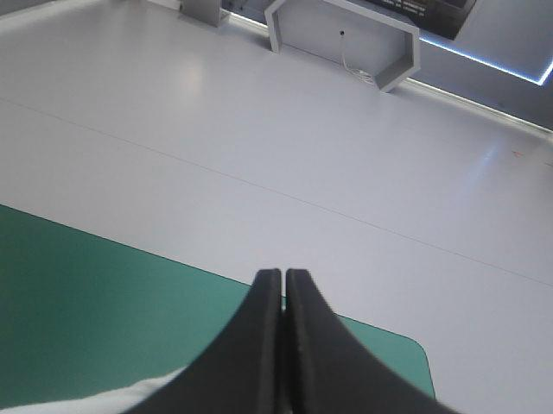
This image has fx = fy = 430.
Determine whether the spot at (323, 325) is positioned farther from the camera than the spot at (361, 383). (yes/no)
Yes
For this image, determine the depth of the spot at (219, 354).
Approx. 7.6 centimetres
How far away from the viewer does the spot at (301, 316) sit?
Approx. 9.1 centimetres
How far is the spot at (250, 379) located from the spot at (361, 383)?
Approx. 1.7 centimetres
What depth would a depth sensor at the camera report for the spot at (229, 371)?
Approx. 7.1 centimetres
